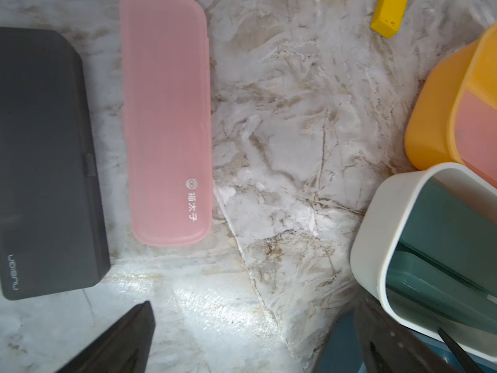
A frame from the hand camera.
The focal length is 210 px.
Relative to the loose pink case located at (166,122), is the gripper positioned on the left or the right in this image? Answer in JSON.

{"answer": "right"}

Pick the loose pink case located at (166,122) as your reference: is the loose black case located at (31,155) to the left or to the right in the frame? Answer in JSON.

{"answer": "left"}

